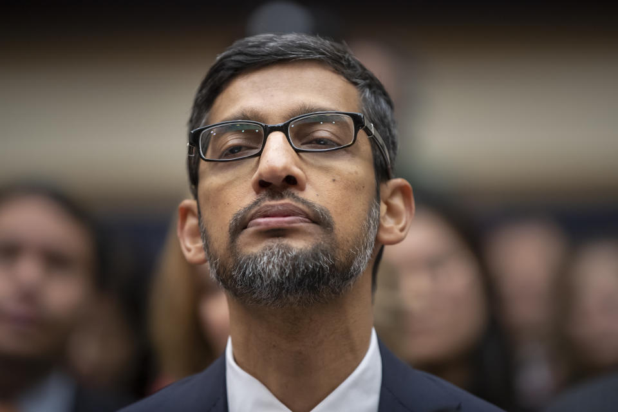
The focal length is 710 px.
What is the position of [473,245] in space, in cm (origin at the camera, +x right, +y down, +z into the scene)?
(106, 26, 457)

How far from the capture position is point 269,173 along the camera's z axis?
8.80 feet

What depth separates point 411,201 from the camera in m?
3.24

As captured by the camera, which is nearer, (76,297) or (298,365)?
(298,365)

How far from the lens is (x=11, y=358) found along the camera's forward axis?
3.92 m

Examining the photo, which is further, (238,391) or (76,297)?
(76,297)

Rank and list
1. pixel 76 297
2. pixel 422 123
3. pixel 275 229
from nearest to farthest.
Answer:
pixel 275 229
pixel 76 297
pixel 422 123

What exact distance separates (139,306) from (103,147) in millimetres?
3831

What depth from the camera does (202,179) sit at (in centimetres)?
302

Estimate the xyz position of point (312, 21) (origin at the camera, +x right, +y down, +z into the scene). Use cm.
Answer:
(2, -114, 439)

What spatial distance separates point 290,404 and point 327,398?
6.2 inches

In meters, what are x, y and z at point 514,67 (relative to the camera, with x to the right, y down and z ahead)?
(2.54, -1.71, 8.77)

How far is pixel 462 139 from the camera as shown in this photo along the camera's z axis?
8.70m

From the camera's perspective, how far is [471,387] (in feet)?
13.5

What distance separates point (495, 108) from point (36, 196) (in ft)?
20.0

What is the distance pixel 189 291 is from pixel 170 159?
4.69m

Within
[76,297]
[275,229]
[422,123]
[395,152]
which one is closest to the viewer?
[275,229]

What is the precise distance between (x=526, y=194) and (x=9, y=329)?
6.31 metres

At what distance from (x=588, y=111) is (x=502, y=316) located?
4923 millimetres

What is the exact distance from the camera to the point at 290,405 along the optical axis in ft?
9.30

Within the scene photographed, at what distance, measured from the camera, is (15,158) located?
836 cm

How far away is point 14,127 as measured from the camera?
845cm
